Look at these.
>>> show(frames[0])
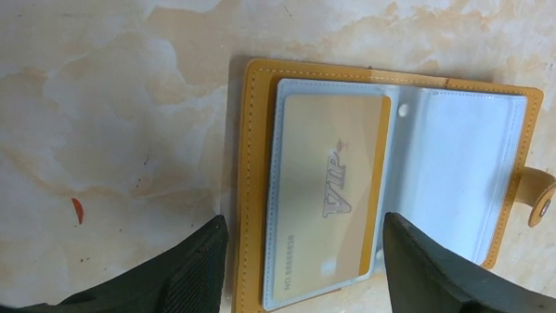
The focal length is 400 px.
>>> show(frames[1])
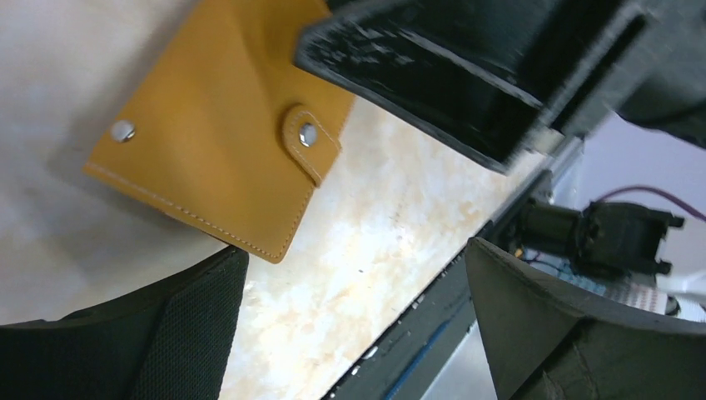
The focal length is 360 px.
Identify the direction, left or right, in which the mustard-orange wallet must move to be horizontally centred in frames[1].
right
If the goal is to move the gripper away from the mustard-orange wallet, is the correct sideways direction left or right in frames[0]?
left
